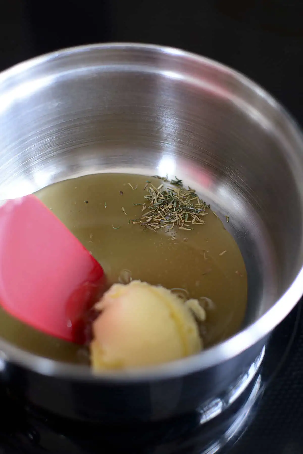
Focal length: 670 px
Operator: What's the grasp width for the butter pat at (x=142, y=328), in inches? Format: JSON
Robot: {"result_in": 1.7}
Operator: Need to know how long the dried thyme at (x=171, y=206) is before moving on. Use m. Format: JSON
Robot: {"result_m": 0.039}
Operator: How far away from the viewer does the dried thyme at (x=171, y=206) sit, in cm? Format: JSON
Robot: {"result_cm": 34.9}
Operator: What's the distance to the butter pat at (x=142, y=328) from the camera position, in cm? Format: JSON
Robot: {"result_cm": 27.8}
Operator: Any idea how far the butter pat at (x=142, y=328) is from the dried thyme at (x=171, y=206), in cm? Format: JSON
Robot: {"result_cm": 8.9}
